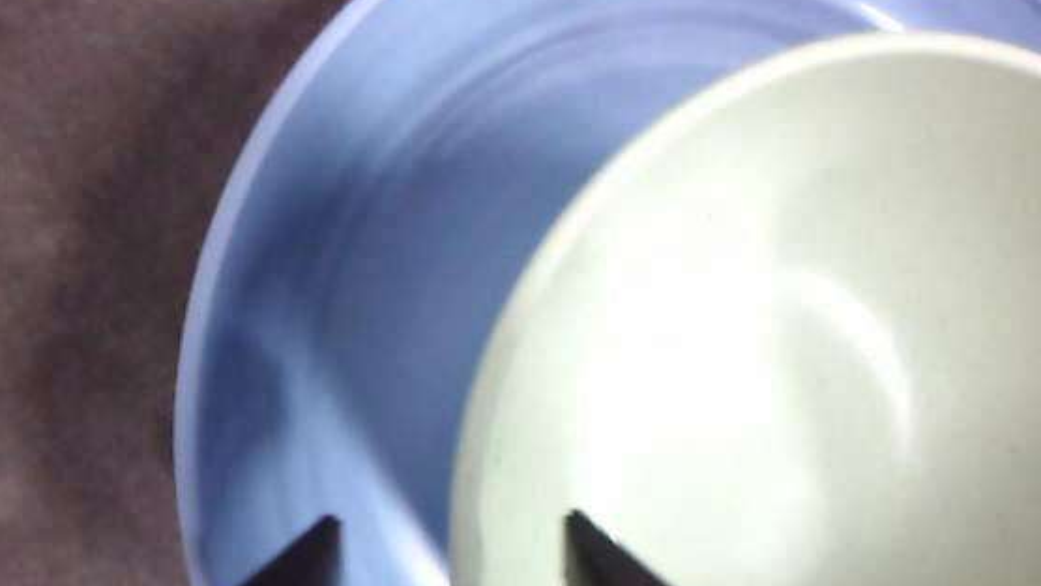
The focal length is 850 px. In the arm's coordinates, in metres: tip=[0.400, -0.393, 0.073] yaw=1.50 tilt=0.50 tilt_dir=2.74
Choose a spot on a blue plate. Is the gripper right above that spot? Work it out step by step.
Blue plate: pixel (418, 150)
Spot straight below the gripper: (462, 538)
Error right in the picture ~ -0.002 m
Error up in the picture ~ 0.068 m
Picture right, in the arm's axes = (cos(yaw), sin(yaw)) = (cos(1.50), sin(1.50)) = (0.071, 0.997)
Picture up, in the arm's axes = (-sin(yaw), cos(yaw)) = (-0.997, 0.071)
Move = error right * picture right + error up * picture up = -0.002 * (0.071, 0.997) + 0.068 * (-0.997, 0.071) = (-0.068, 0.003) m
Goal = tip + move = (0.400, -0.393) + (-0.068, 0.003) = (0.332, -0.390) m
Distance to move = sqrt((-0.068)**2 + 0.003**2) = 0.068 m
Lined up (within 0.02 m)? 0.068 >= 0.02, so no
